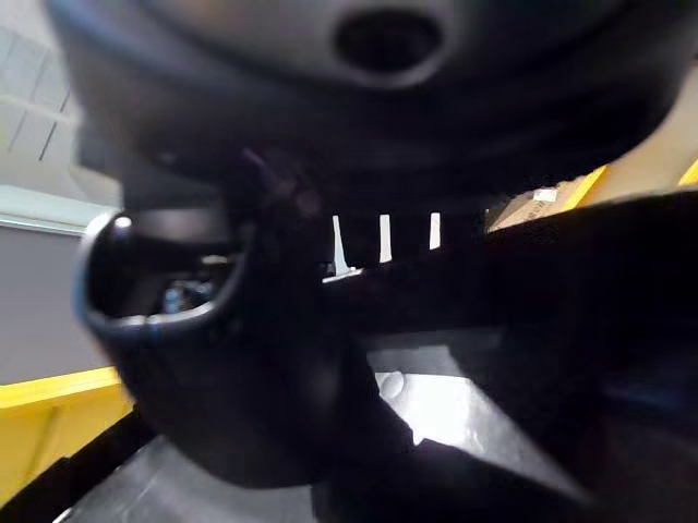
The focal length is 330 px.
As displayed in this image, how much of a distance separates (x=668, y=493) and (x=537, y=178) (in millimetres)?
94

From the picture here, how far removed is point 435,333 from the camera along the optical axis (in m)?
0.072

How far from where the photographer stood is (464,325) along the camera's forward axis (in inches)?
2.79

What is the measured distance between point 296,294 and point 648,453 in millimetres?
74

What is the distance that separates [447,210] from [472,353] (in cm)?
3.1

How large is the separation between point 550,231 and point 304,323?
54 mm

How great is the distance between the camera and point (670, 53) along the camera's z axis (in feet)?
0.154

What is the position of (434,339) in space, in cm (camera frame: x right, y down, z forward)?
(1.7, 1.6, 7.2)

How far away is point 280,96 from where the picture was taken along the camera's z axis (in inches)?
1.88

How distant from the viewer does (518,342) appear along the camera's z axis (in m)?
0.070

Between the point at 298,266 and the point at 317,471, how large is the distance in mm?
44

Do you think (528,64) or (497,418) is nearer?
(528,64)

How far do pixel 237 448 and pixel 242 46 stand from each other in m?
0.069

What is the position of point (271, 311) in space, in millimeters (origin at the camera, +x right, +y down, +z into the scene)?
(-15, 8, 58)

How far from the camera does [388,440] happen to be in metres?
0.074

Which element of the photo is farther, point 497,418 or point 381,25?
point 497,418

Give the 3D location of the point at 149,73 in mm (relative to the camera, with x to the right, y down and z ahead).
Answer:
(-28, -26, 44)

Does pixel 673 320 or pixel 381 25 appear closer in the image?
pixel 381 25

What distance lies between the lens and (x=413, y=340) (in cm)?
7.3

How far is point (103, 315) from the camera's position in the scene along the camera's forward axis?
0.055 m

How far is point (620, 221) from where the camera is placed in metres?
0.069
